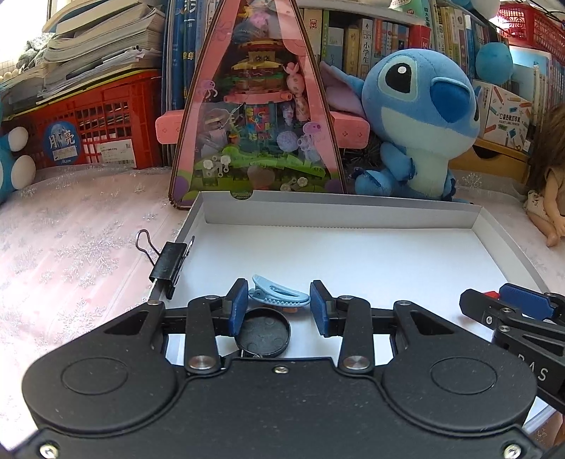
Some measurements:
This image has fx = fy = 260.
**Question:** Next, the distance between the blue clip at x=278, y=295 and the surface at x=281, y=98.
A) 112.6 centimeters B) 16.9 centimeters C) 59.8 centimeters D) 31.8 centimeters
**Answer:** B) 16.9 centimeters

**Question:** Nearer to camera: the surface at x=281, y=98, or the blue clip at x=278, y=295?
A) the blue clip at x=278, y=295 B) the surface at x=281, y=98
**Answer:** A) the blue clip at x=278, y=295

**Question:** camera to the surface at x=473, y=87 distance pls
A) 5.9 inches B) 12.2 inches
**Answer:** B) 12.2 inches

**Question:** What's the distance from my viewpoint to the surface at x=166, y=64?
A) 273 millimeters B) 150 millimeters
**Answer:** A) 273 millimeters

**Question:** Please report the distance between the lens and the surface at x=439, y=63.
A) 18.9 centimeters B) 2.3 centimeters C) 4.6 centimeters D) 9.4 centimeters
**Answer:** A) 18.9 centimeters

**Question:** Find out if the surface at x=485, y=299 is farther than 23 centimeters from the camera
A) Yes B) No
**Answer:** B) No

